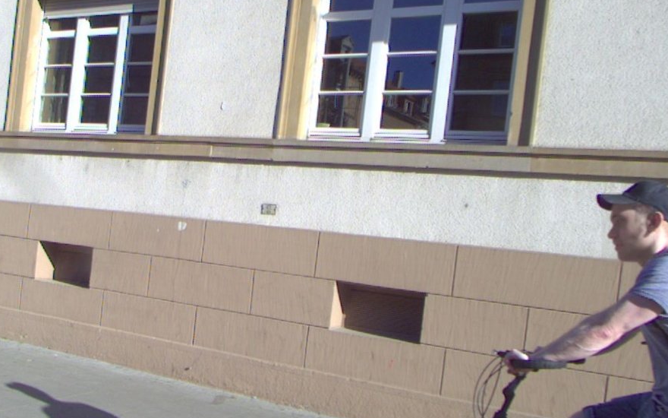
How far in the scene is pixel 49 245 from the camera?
8292mm

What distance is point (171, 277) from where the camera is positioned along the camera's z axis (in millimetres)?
7453

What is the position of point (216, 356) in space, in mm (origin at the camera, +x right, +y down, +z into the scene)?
(-1129, 1376, 7163)

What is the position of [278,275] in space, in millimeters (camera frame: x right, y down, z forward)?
(-528, 601, 7047)

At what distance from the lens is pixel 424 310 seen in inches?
269

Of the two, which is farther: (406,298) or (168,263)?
(168,263)

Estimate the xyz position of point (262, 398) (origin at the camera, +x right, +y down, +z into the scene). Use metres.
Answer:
(-0.67, 1.72, 6.97)

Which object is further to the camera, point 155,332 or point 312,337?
point 155,332

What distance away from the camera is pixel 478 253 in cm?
644

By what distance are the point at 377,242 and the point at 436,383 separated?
4.09ft

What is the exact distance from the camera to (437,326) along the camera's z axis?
21.3ft

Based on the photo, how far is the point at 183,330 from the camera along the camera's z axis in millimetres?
7354

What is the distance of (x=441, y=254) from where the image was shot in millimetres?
6561

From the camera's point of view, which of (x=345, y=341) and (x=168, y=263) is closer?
(x=345, y=341)

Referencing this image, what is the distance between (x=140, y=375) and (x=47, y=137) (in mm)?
2870

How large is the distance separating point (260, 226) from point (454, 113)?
1.97m

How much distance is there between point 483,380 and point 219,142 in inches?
126

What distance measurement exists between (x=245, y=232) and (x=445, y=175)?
75.4 inches

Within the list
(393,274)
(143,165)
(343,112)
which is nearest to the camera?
(393,274)

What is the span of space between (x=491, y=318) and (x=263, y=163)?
2.48 meters

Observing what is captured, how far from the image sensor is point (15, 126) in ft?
27.8

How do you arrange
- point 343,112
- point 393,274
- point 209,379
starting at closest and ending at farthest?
1. point 393,274
2. point 209,379
3. point 343,112

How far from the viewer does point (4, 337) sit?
820cm
